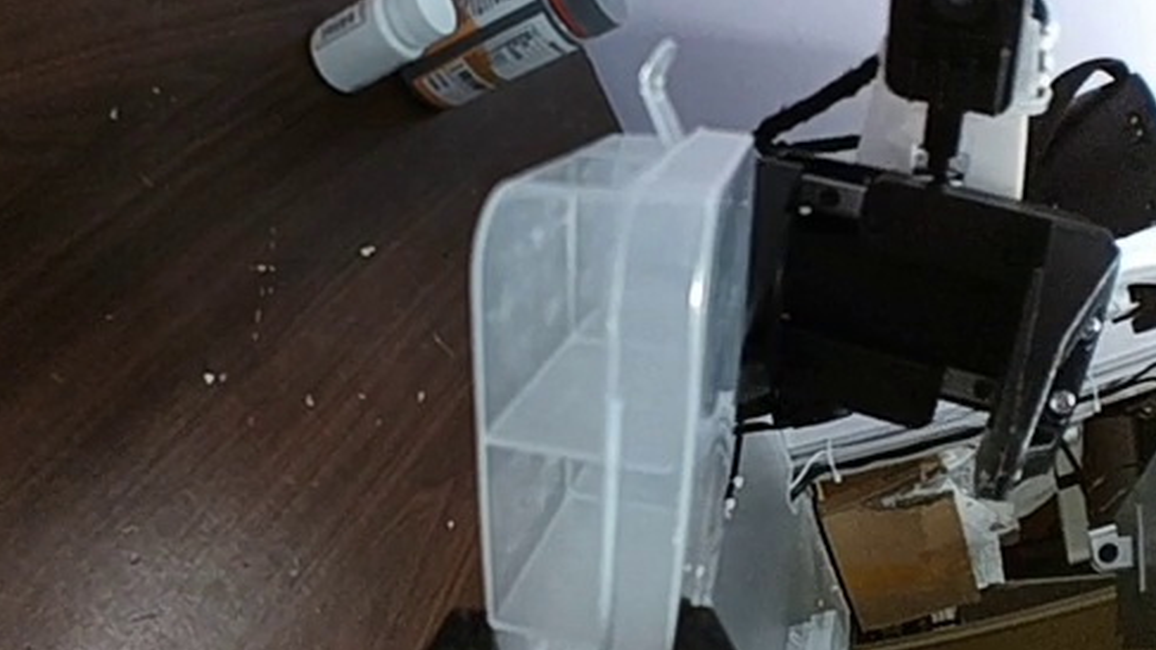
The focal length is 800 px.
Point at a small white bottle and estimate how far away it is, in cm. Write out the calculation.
Location: (388, 29)
Endpoints: (365, 0), (402, 64)
Size in pixels = sqrt((402 - 365)**2 + (64 - 0)**2) = 74 px
Physical size ~ 3.1 cm
Distance from the camera = focal length * physical size / size in pixels = 800 * 3.1 / 74 = 33.5 cm
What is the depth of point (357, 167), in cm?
33.4
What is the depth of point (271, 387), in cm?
25.4
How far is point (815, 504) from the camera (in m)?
0.838
